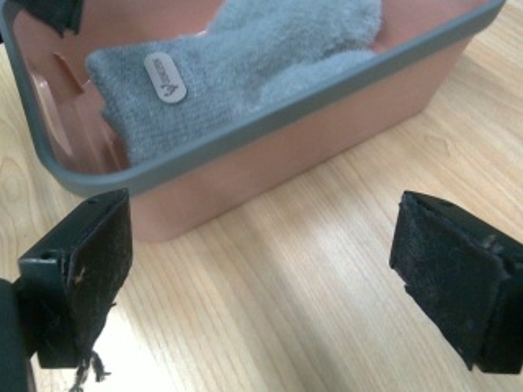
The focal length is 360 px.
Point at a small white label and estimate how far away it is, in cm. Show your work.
Pixel: (160, 67)
Edge pixels: (152, 83), (179, 71)
Size in the image = √((179 - 152)² + (83 - 71)²) = 30 px
Actual size ≈ 1.7 cm
Distance = focal length × actual size / size in the image = 360 × 1.7 / 30 = 20.4 cm
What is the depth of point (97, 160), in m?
0.251
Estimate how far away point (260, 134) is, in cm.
16.5
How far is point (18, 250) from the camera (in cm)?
23.5
